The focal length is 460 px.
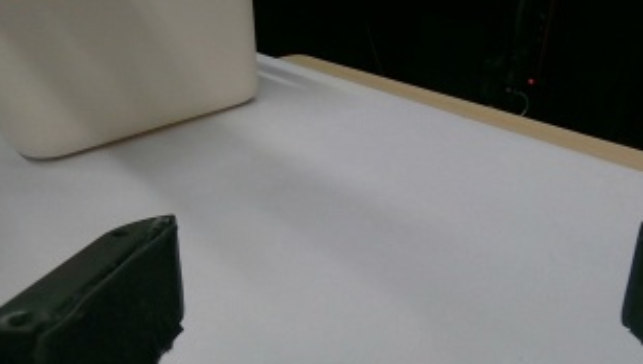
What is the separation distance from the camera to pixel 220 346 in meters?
0.222

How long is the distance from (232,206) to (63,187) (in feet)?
0.467

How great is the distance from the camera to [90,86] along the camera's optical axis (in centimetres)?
39.7

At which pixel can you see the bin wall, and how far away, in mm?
[126,40], 402 mm

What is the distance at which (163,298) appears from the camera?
8.2 cm

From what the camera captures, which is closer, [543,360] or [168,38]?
[543,360]

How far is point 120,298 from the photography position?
6.9 centimetres

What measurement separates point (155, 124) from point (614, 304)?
404mm

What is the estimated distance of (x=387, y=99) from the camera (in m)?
0.526

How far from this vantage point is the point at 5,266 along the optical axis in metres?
0.285

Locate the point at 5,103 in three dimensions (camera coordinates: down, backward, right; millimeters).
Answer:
(-61, -373, -245)

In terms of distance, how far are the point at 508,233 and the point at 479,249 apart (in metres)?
0.029

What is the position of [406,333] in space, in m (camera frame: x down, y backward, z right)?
(0.076, -0.223, 0.043)

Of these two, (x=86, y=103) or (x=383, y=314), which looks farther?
(x=86, y=103)

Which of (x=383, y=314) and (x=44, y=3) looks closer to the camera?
(x=383, y=314)

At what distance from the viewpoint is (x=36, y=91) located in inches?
14.71

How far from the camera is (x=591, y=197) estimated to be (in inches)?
12.89

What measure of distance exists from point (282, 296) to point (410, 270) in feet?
0.249
